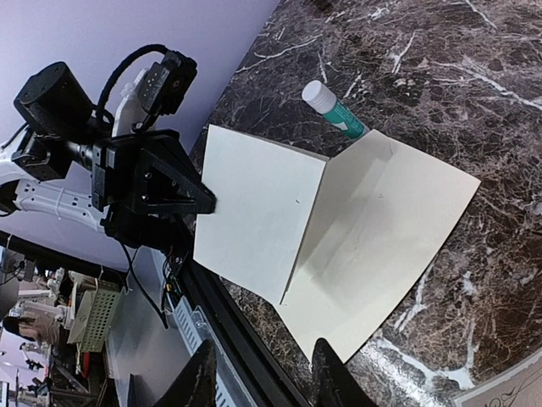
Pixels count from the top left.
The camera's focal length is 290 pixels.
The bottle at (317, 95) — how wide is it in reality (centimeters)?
about 2.1 centimeters

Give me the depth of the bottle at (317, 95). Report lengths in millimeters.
about 242 millimeters

